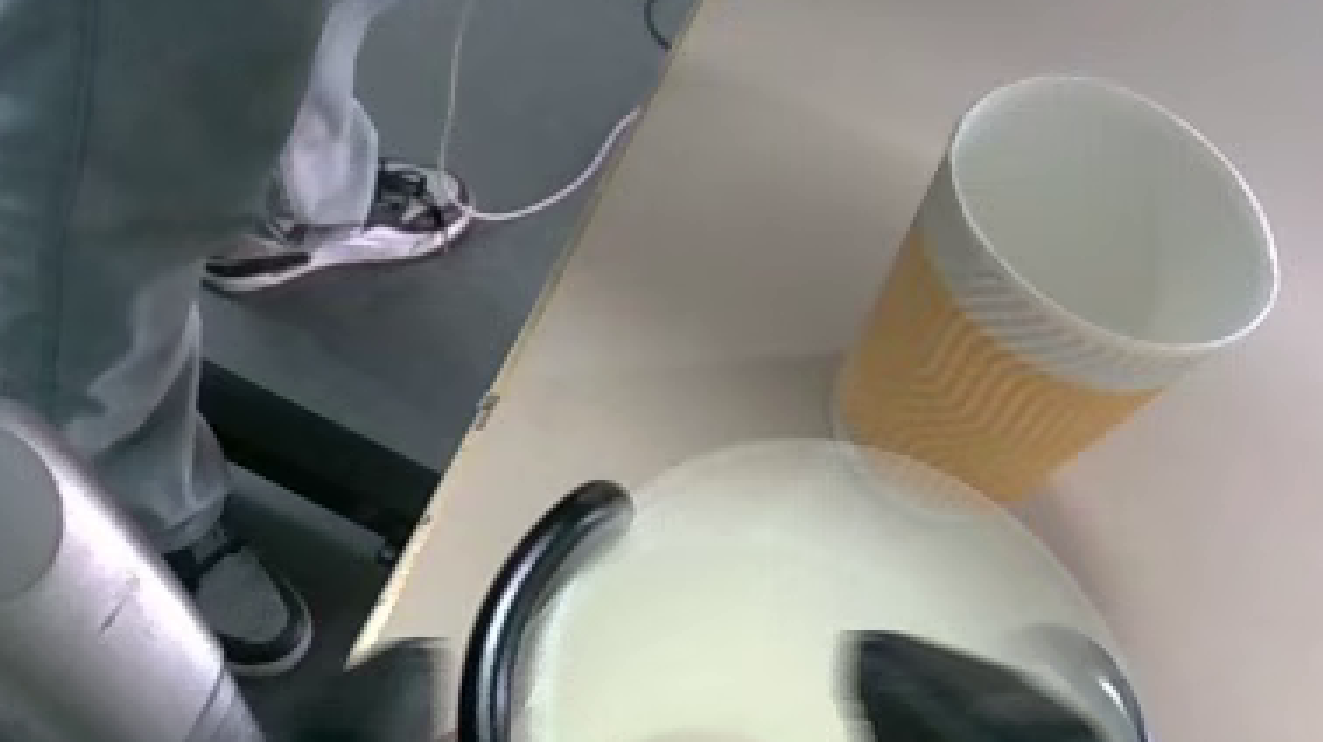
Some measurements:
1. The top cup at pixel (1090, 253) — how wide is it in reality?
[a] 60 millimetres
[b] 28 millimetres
a
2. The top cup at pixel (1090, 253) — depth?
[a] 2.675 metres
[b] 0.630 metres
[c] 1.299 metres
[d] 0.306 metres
d
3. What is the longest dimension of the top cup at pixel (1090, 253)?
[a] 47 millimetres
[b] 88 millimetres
b
